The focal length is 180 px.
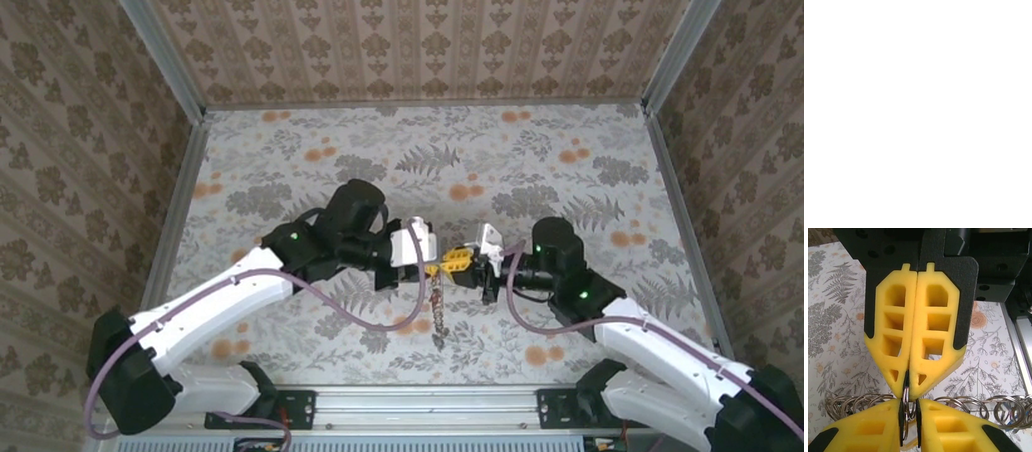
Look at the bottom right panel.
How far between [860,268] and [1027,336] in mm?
430

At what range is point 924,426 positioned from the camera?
65 millimetres

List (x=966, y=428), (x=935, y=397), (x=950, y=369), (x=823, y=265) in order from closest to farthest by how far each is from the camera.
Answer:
1. (x=966, y=428)
2. (x=950, y=369)
3. (x=935, y=397)
4. (x=823, y=265)

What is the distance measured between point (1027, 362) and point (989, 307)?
0.412 ft

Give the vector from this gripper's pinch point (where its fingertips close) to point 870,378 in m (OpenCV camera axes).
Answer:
(-0.087, 0.037, 0.239)

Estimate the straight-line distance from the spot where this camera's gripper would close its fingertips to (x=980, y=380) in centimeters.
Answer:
24.1

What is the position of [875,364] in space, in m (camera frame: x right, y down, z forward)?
(-0.086, 0.046, 0.345)

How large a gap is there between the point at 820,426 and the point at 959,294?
0.338m

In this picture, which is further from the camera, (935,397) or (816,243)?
(816,243)

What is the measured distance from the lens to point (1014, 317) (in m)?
0.351

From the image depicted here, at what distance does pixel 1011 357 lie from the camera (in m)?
0.321

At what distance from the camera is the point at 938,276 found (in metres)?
0.082

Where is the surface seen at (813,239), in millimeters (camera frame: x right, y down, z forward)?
(-377, -358, 614)

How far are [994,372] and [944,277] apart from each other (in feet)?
0.885

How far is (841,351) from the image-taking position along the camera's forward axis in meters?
0.367

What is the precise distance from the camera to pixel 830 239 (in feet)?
2.022

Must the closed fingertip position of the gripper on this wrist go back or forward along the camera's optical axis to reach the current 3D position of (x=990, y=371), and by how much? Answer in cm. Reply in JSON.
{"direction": "forward", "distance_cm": 22.0}

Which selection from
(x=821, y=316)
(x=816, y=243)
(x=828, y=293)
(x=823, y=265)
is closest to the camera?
(x=821, y=316)

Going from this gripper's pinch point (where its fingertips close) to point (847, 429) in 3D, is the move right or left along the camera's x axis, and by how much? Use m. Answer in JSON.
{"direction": "left", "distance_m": 0.020}

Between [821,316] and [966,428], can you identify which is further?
[821,316]

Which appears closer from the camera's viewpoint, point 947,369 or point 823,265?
point 947,369

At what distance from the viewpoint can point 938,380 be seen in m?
0.089

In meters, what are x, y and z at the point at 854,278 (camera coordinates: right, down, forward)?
(-0.176, -0.165, 0.471)

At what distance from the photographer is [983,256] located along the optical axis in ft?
0.332

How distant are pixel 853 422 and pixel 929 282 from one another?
0.216 feet

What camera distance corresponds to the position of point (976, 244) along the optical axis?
0.339 ft

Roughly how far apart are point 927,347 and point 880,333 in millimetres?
25
